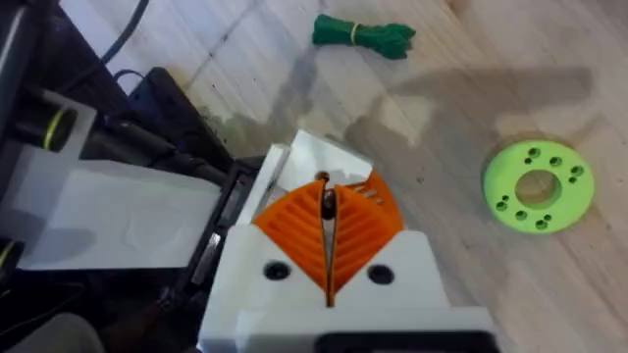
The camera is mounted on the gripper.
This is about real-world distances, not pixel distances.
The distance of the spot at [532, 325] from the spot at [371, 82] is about 315 mm.
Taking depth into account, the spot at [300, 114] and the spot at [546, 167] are 245 mm apart.
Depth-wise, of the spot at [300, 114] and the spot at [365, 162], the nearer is the spot at [365, 162].
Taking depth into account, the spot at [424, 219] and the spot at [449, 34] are 188 mm apart.
